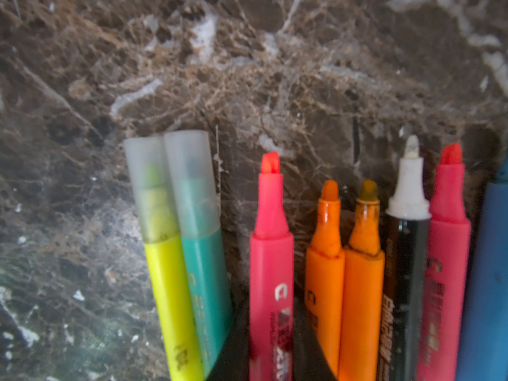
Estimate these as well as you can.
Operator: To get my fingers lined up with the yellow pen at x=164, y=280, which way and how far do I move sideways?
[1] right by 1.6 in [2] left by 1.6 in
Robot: 2
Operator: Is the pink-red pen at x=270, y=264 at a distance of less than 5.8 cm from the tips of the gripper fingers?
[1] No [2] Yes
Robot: 2
